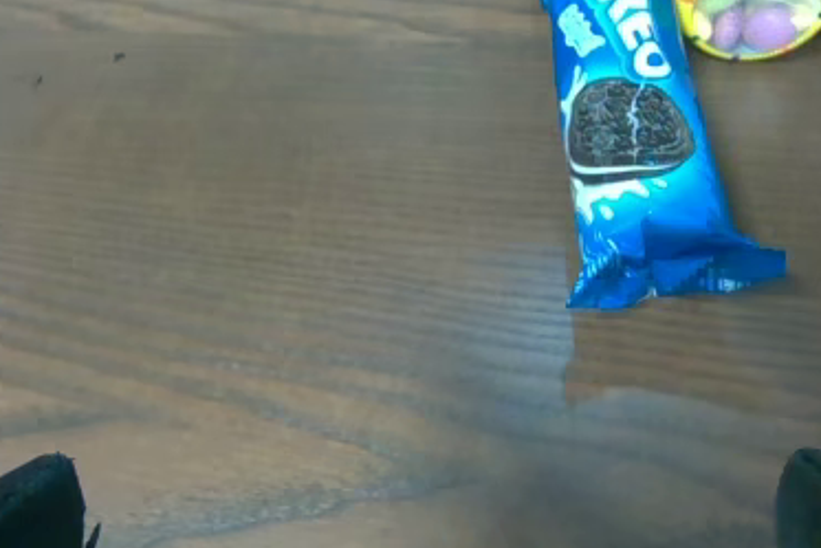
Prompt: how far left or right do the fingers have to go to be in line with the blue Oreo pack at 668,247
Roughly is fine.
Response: Right: 68mm

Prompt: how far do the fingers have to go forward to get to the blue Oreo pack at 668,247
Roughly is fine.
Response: 108mm

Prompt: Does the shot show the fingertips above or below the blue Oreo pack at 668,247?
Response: Below

